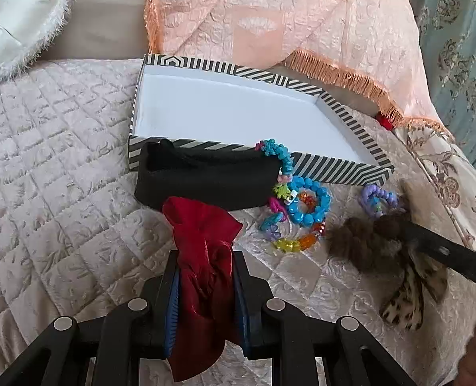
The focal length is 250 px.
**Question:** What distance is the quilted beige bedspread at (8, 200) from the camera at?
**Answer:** approx. 120 mm

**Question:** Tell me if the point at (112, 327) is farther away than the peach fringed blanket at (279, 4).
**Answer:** no

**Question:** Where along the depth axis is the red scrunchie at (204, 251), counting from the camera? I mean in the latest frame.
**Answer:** approx. 103 mm

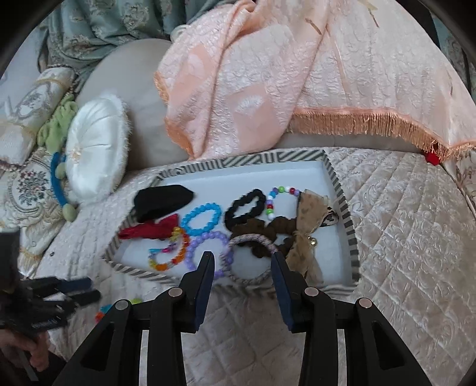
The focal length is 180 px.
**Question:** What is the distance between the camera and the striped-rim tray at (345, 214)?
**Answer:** approx. 159 mm

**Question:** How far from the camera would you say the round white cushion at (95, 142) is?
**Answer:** approx. 350 mm

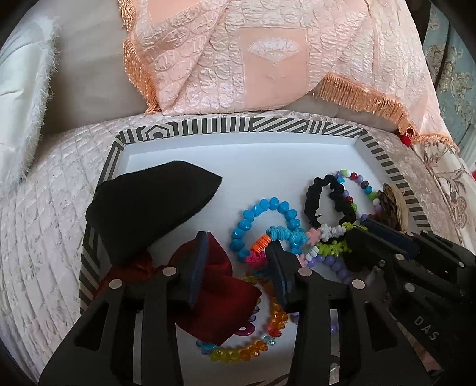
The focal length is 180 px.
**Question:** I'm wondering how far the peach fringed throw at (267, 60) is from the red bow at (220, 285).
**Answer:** approx. 252 mm

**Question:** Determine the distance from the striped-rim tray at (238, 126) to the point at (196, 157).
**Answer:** approx. 51 mm

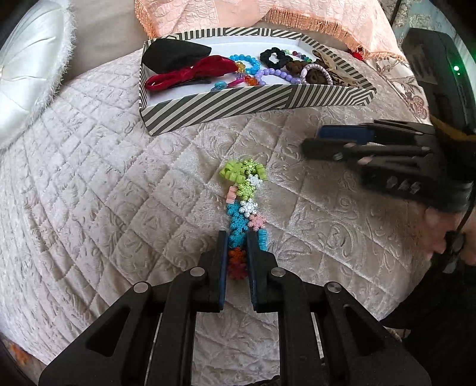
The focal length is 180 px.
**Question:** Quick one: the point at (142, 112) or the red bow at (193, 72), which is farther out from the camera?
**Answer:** the red bow at (193, 72)

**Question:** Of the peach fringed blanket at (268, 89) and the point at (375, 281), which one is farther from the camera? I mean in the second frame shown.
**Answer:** the peach fringed blanket at (268, 89)

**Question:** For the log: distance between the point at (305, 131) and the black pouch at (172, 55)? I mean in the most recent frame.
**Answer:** approx. 169 mm

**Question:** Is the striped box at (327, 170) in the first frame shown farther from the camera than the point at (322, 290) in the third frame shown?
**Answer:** yes

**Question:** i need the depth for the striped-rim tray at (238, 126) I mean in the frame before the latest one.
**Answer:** approx. 172 mm

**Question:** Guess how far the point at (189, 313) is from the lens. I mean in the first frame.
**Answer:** approx. 86 mm

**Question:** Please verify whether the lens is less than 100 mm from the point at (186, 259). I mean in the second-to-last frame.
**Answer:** yes

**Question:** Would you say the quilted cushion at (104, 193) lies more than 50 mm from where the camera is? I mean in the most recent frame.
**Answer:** yes

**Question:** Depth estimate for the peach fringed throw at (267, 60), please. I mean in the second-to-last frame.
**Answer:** approx. 190 mm

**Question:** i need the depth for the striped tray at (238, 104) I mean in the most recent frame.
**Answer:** approx. 144 mm

